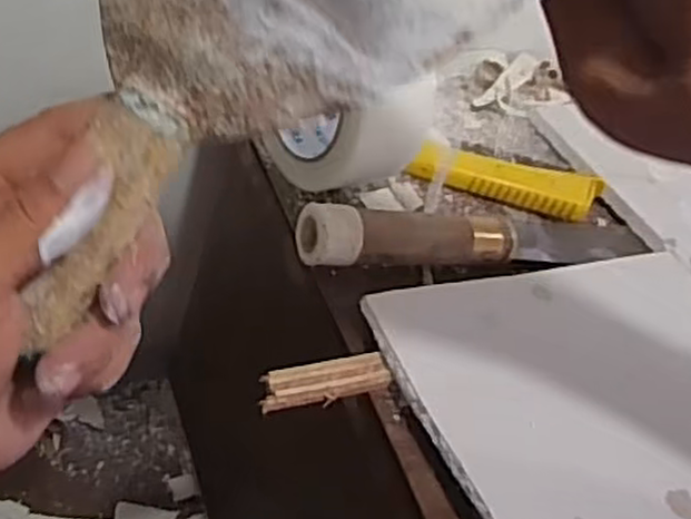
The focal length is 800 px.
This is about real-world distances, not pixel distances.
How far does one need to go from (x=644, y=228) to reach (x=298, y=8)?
1.335 ft

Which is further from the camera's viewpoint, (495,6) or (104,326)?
(104,326)

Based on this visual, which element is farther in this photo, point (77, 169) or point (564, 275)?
point (564, 275)

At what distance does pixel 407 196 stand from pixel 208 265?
24.0 cm

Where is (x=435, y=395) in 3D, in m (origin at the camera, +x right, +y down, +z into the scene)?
(0.041, 0.069, 0.425)

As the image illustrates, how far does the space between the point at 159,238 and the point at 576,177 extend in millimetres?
385

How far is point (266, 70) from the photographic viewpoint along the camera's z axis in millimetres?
233

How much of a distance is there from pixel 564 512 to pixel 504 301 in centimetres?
12.6

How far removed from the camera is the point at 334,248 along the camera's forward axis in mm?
450

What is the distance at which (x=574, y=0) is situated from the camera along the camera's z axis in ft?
0.967

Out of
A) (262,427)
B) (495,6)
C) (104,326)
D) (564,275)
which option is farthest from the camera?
(262,427)

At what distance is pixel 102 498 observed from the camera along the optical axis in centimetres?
71.7

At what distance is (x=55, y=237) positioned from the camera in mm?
221

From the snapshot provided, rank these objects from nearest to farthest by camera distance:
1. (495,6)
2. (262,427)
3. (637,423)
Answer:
(495,6), (637,423), (262,427)

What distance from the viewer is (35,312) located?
0.239 metres

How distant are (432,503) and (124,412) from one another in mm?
463

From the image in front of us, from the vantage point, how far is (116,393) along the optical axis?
0.794 meters

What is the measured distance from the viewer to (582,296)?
505 millimetres

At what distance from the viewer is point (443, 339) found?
453 millimetres

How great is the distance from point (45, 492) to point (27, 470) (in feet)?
0.088

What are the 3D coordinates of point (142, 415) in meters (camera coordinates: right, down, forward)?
(-0.206, 0.160, 0.792)

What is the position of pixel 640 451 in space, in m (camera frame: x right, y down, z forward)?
(0.137, 0.095, 0.441)

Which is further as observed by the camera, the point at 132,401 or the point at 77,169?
the point at 132,401
